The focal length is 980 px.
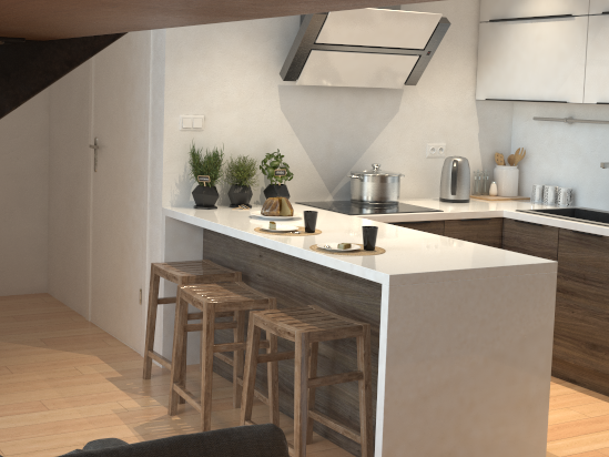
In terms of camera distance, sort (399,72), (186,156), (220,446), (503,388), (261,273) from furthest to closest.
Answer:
(399,72)
(186,156)
(261,273)
(503,388)
(220,446)

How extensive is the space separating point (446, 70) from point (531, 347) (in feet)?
8.35

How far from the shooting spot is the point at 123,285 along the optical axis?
5.61 meters

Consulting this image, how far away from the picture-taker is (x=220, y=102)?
520 cm

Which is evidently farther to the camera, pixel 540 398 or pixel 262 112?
pixel 262 112

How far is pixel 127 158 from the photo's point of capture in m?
5.50

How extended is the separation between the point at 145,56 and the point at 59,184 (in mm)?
1712

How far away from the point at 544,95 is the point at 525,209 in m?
0.65

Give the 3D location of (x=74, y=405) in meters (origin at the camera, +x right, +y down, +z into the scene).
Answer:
(-1.06, 0.81, 4.53)

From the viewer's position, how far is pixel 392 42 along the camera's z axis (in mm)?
5387

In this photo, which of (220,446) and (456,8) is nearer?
(220,446)

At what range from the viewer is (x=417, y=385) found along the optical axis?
3.57m

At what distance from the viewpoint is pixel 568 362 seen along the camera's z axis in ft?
17.3

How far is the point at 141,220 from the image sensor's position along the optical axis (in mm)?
5348

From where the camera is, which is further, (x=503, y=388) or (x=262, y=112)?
(x=262, y=112)

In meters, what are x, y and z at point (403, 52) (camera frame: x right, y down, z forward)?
(0.55, -0.98, 5.48)

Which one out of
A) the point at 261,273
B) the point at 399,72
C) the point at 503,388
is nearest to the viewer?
the point at 503,388

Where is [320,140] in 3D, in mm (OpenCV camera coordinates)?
(87, -499, 5555)

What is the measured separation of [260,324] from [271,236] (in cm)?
50

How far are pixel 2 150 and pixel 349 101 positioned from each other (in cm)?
252

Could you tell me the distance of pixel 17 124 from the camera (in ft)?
21.7

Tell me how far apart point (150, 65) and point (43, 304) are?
216 centimetres

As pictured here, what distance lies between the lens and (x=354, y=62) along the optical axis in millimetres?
5390
